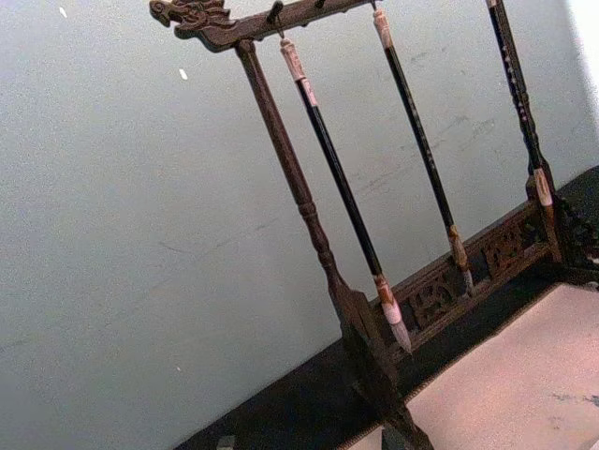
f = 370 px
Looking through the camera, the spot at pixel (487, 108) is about 19.2 in away.
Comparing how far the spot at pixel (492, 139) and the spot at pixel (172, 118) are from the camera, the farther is the spot at pixel (492, 139).
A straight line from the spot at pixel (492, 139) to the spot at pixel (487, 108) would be 1.7 in long.
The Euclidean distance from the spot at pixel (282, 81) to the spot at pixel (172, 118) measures 4.7 in.
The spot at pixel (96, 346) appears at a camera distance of 14.7 in.
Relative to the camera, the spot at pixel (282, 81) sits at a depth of 15.4 in.
